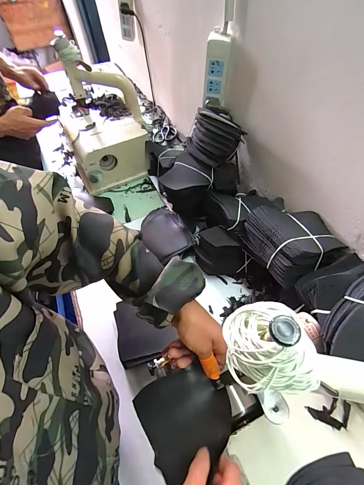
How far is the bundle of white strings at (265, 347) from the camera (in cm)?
21.2
